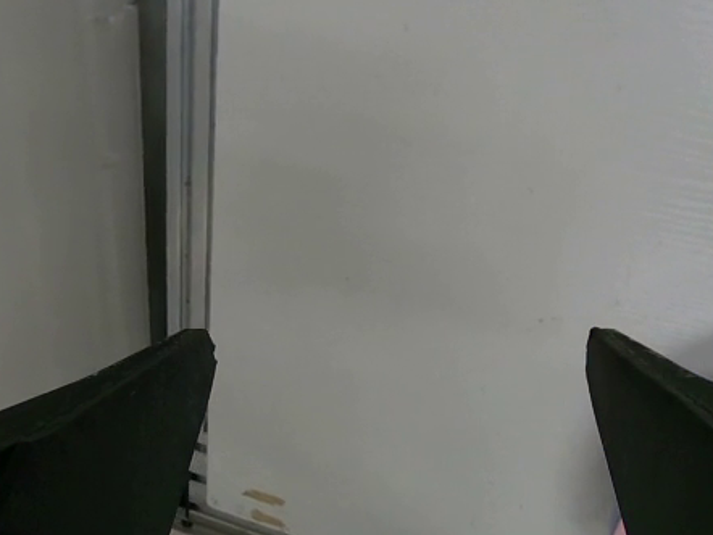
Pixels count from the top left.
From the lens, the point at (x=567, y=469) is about 13.9 in away.
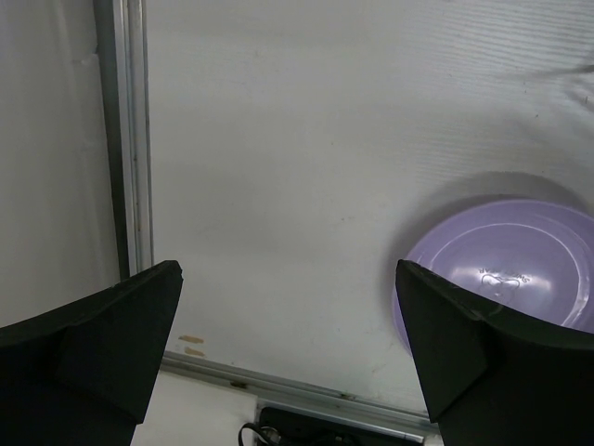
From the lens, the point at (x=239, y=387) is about 17.4 in away.
